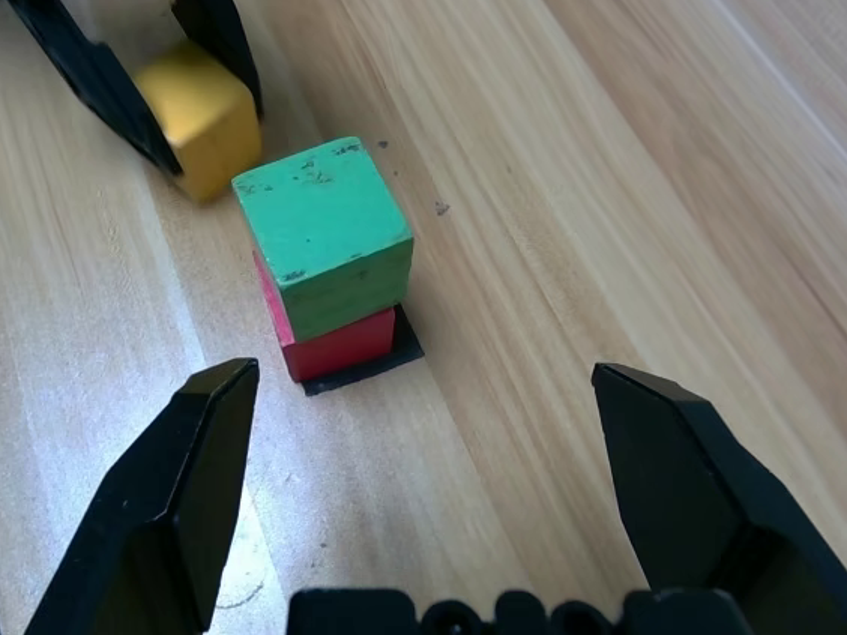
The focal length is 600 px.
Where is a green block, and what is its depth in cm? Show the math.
Pixel: (325, 230)
Opposite edges: (298, 153), (365, 316)
Apparent span = sqrt((365 - 298)^2 + (316 - 153)^2) = 176 px
Real span: about 5.1 cm
Depth = focal length * real span / apparent span = 600 * 5.1 / 176 = 17.4 cm
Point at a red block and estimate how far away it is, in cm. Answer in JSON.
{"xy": [337, 346], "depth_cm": 20.5}
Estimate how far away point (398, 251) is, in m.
0.160
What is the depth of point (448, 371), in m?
0.232
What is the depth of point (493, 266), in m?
0.250
